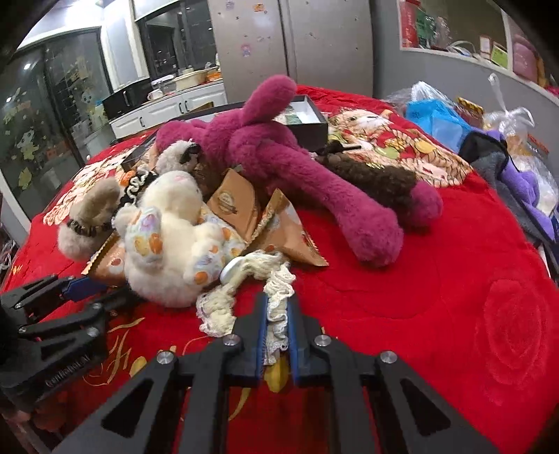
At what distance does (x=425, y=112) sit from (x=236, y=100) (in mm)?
1144

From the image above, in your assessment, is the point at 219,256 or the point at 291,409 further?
the point at 219,256

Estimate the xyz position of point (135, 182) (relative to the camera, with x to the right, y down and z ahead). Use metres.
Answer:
(-0.114, -0.048, 0.143)

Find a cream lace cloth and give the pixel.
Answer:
(278,286)

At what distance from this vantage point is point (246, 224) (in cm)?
15.4

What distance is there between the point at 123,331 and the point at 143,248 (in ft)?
0.250

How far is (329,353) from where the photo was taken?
0.070 metres

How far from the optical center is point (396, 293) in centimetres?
11.9

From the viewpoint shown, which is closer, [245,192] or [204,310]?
[204,310]

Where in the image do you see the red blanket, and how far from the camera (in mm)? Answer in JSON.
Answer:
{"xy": [454, 279], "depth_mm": 116}

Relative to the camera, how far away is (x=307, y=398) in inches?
3.40

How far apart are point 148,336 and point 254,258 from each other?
3.57 inches

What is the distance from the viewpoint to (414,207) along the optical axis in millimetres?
131

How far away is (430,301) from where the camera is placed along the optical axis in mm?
110

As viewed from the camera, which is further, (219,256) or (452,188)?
(452,188)

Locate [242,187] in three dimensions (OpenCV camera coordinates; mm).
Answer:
(-24, -39, 152)

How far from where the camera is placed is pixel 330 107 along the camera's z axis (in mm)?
379

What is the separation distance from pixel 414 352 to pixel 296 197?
143 millimetres

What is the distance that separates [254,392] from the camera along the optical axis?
9.1 cm

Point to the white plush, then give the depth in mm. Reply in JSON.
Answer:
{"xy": [168, 237], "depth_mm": 110}
